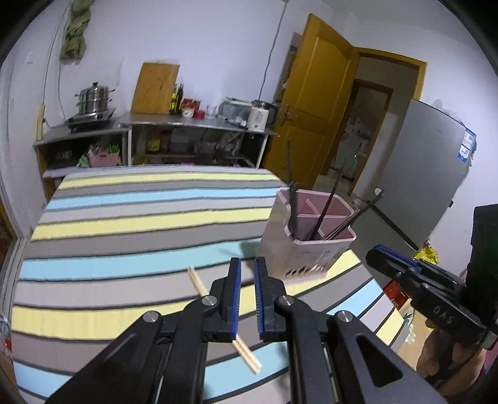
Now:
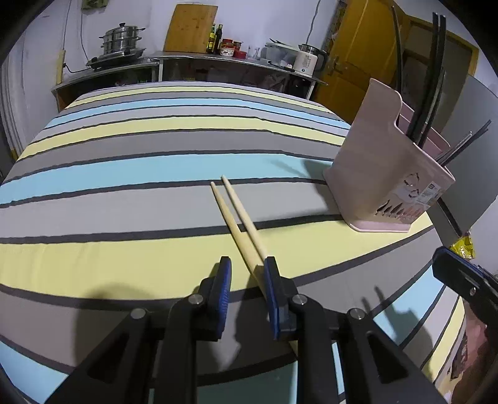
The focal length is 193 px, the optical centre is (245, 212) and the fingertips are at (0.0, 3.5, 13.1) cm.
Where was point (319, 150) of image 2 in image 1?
[254, 229]
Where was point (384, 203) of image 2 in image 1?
[288, 270]
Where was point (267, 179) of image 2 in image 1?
[214, 264]
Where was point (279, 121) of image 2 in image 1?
[226, 208]
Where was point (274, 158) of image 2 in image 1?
[219, 247]
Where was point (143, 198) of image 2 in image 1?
[130, 285]
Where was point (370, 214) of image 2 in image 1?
[281, 277]
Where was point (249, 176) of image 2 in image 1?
[204, 264]
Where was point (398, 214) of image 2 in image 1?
[307, 271]
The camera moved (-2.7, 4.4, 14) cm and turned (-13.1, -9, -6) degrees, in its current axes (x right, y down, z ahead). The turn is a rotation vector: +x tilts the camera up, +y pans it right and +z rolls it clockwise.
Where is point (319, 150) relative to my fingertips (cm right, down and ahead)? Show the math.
Match in image 1: (254, 229)
Lens distortion: too large to triangulate
Estimated depth ≈ 26.9 cm
Right of the camera ≈ 11.4 cm
Down from the camera ≈ -9.5 cm
From the fingertips = (right, down, depth) - fingertips = (11.4, -9.5, 26.9) - (0.0, 3.5, 13.1) = (11.4, -13.0, 13.8) cm
Between the fingers? no
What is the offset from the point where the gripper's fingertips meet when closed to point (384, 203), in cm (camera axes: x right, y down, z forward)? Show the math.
Match in image 1: (288, 270)
Lens distortion: too large to triangulate
Estimated depth ≈ 14.8 cm
Right of the camera ≈ 13.2 cm
Down from the camera ≈ -0.9 cm
From the fingertips = (right, down, depth) - fingertips = (13.2, -0.9, 14.8) - (0.0, 3.5, 13.1) = (13.2, -4.4, 1.7) cm
Between the fingers? no
